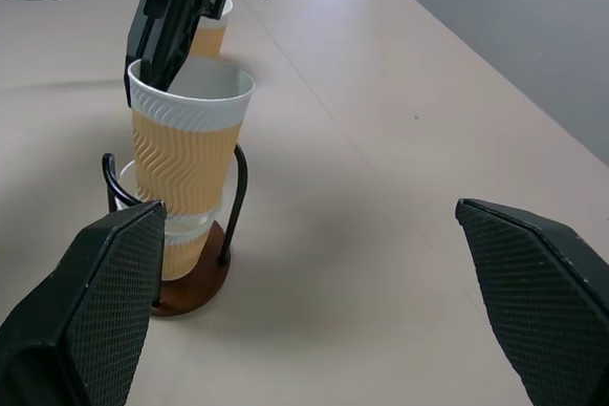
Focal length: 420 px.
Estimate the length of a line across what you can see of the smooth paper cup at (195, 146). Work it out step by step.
True size ≈ 9.5 cm
Endpoints: (189, 58), (201, 213)
Apparent size = √((201 - 189)² + (213 - 58)²) = 155 px
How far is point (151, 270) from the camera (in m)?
0.09
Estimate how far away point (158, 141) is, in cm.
22.1
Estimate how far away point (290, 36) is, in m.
0.62
